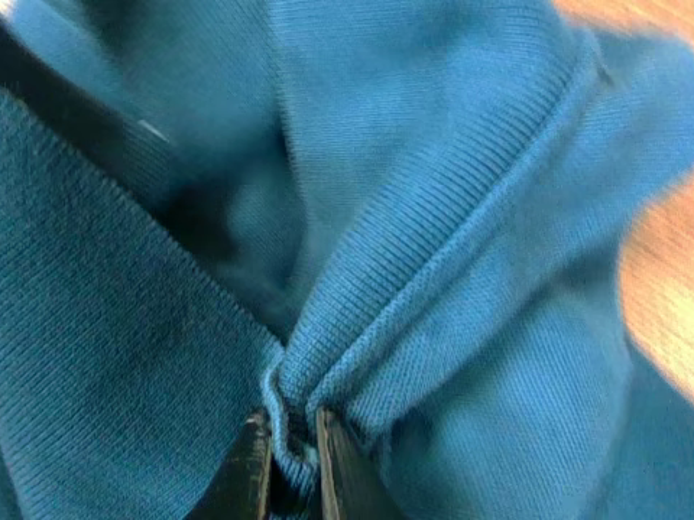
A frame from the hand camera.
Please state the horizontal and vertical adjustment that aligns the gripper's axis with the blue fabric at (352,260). 1.0 cm to the right, 3.2 cm up
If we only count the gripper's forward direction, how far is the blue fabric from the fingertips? Approximately 1.3 cm
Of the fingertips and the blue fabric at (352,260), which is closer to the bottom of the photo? The fingertips
